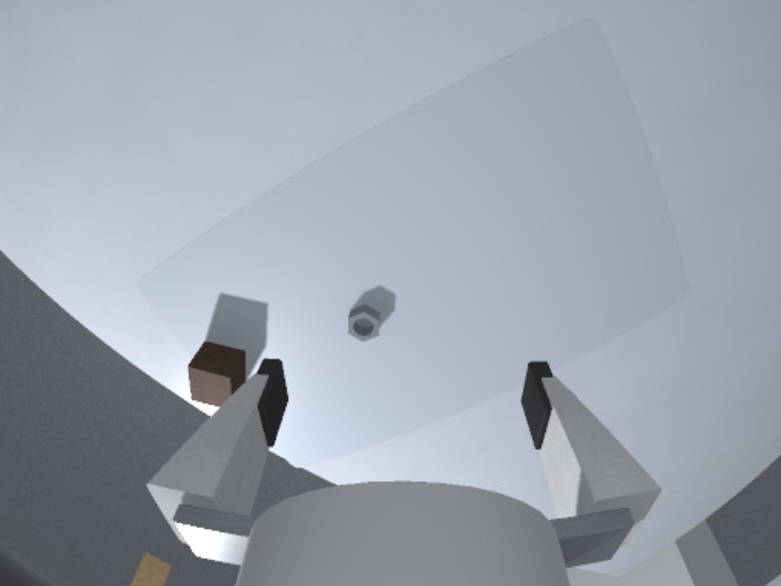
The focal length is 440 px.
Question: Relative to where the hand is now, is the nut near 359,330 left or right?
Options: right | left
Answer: left

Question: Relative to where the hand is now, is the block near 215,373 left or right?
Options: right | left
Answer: left

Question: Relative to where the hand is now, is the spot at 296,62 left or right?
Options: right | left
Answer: left

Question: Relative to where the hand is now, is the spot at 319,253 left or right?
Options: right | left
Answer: left

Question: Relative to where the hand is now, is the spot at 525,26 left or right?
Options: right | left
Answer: right

